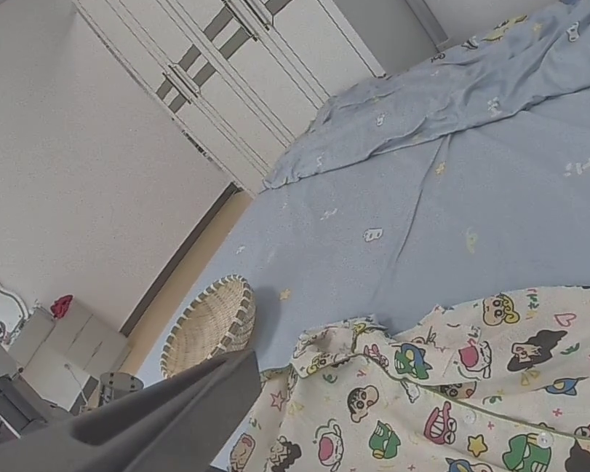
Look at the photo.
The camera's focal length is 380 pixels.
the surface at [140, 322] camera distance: 350 centimeters.
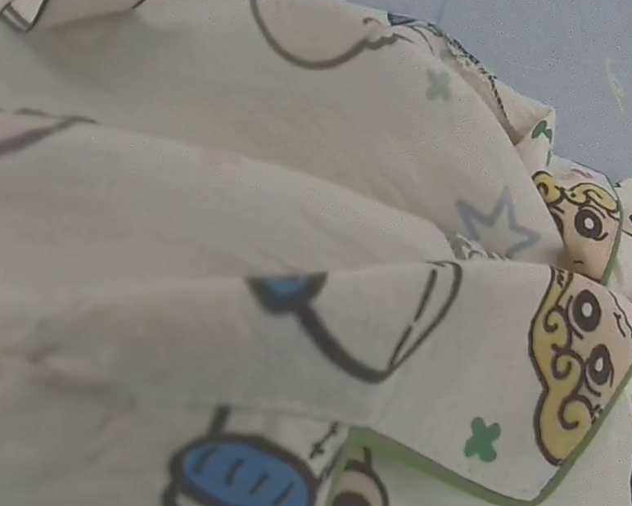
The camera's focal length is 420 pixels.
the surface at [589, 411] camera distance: 7 centimeters.
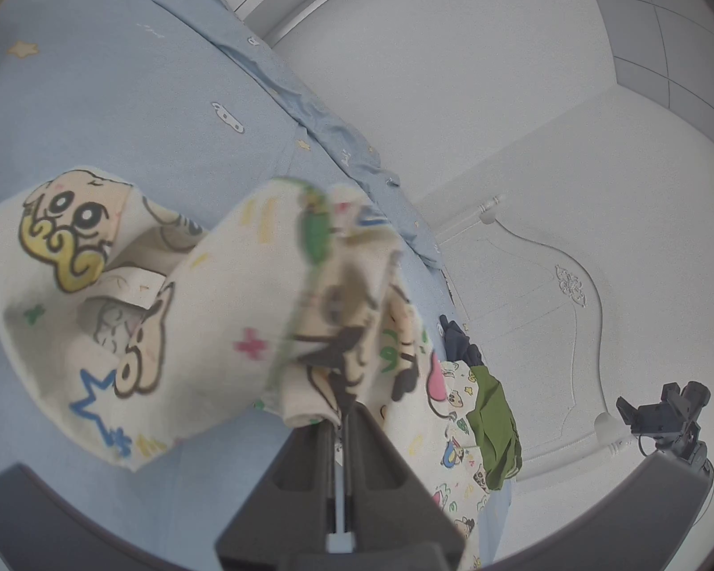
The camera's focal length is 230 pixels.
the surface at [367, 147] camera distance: 72 centimeters.
